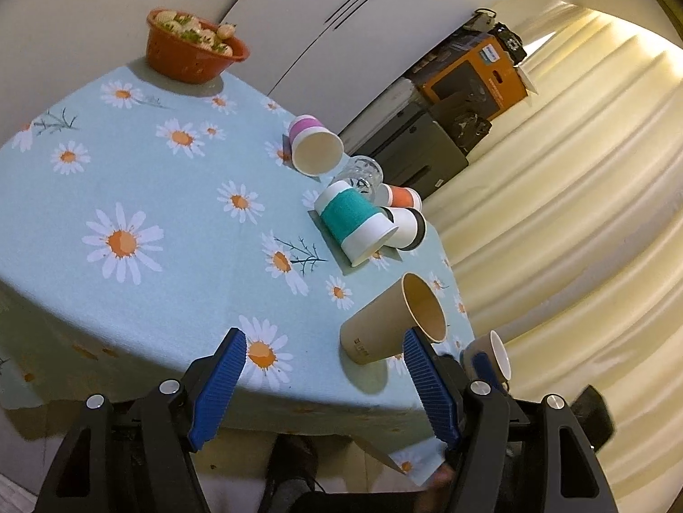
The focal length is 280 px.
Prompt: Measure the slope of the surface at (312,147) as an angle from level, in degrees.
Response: 82

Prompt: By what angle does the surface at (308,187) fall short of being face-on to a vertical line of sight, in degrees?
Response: 0

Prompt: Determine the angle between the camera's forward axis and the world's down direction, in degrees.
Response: 59

